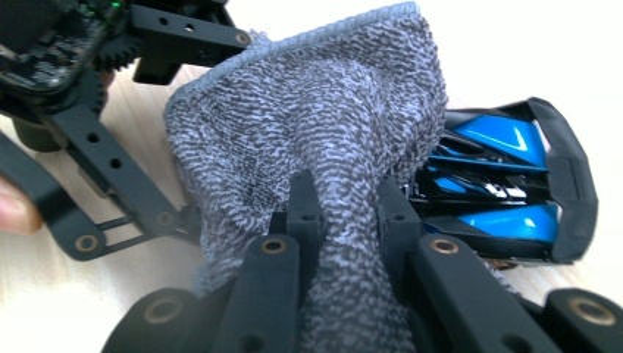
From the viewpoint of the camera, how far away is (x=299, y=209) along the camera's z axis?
0.245 feet

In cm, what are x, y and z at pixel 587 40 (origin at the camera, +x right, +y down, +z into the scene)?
(16.2, -7.9, 18.6)

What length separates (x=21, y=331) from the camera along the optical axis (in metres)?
0.14

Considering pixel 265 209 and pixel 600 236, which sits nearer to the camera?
pixel 265 209

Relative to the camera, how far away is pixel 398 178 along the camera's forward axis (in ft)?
0.33

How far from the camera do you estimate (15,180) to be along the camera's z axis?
0.296ft

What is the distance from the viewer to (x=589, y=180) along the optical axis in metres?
0.11

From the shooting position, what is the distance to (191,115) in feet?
0.33

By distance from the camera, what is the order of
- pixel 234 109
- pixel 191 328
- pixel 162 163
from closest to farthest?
pixel 191 328, pixel 234 109, pixel 162 163

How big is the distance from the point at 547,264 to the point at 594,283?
0.138 ft

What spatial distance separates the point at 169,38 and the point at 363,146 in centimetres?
9.2

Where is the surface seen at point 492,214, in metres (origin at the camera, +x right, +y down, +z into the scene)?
(0.067, 0.014, 0.117)

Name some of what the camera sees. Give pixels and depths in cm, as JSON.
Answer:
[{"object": "grey towel", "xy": [322, 125], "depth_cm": 9.2}, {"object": "blue-black toy car", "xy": [507, 177], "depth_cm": 12.2}]

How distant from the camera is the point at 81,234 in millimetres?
97

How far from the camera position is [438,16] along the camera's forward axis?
0.672 ft

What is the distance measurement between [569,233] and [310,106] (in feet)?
0.32

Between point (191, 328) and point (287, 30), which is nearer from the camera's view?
point (191, 328)

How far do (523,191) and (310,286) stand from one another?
0.10 metres
